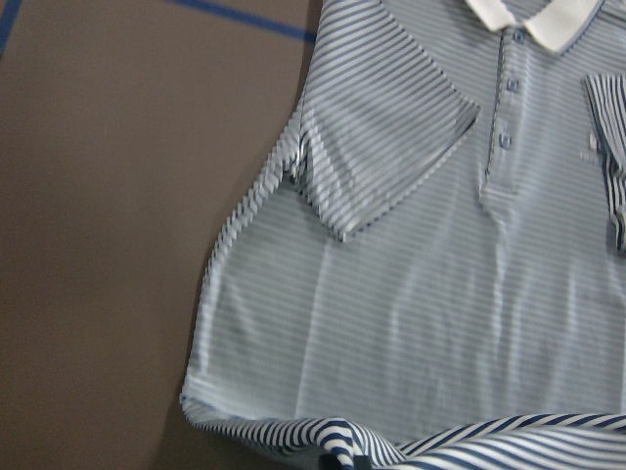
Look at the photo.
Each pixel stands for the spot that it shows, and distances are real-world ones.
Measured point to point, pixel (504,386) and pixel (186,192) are 0.290 metres apart.
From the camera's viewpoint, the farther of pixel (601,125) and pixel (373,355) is pixel (601,125).
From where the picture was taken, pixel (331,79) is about 0.371 metres away.
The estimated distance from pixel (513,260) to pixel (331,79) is 0.212 metres.
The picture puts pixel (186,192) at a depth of 0.337 metres.
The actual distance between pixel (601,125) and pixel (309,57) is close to 0.273 metres.
